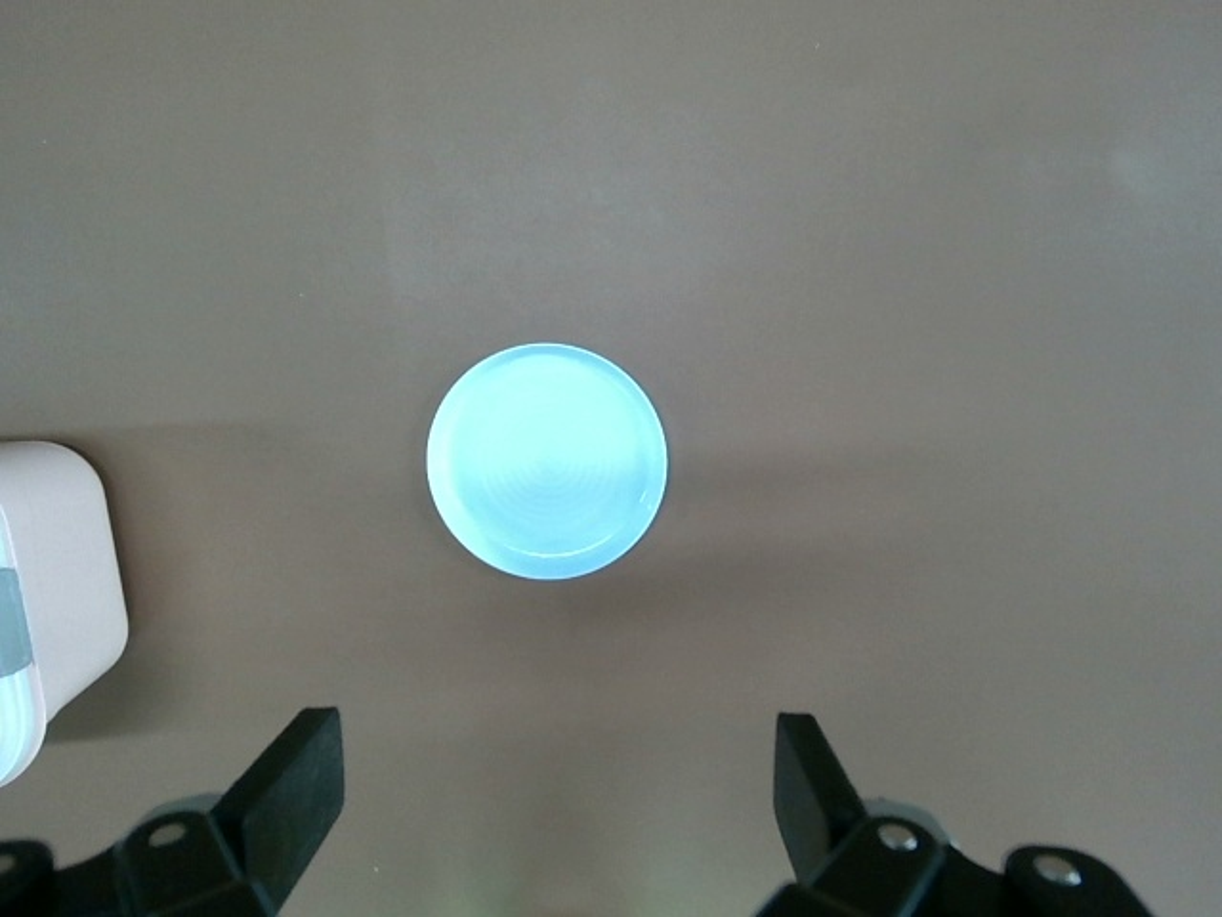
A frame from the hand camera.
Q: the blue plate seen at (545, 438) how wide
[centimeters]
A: 18.4
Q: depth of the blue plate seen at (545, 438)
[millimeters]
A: 576
